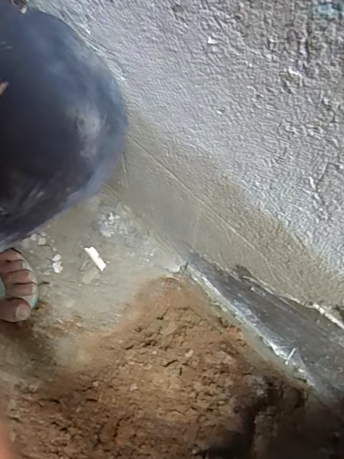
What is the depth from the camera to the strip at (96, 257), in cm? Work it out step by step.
Opposite edges: (85, 247), (102, 271)
True size across the line of sight ≈ 4.6 cm
Size in the image = √((102 - 85)² + (271 - 247)²) = 29 px
Focal length ≈ 360 px
Depth = focal length × true size / size in the image = 360 × 4.6 / 29 = 57.1 cm
